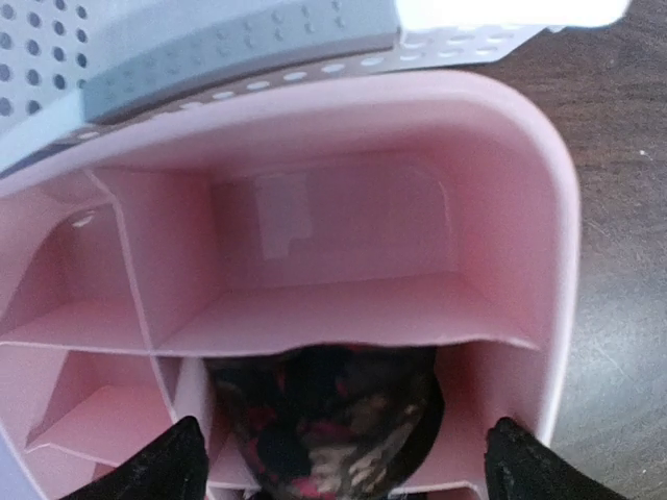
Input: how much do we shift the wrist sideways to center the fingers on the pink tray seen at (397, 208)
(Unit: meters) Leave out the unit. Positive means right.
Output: 0.022
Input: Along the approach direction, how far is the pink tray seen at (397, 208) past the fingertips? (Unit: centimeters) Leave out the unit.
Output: 8.0
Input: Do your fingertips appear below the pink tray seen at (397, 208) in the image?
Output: yes
